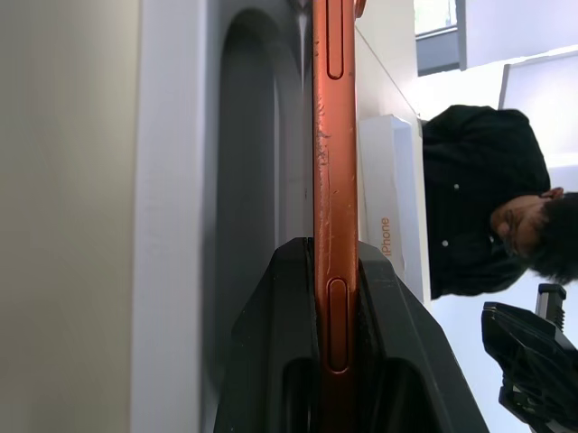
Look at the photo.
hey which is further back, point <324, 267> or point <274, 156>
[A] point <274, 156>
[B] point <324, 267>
[A] point <274, 156>
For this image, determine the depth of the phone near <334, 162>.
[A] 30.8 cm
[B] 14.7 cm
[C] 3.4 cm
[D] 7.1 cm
[D] 7.1 cm
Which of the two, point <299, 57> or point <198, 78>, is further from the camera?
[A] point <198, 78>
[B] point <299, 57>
[B] point <299, 57>
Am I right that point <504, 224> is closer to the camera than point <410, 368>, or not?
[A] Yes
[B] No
[B] No
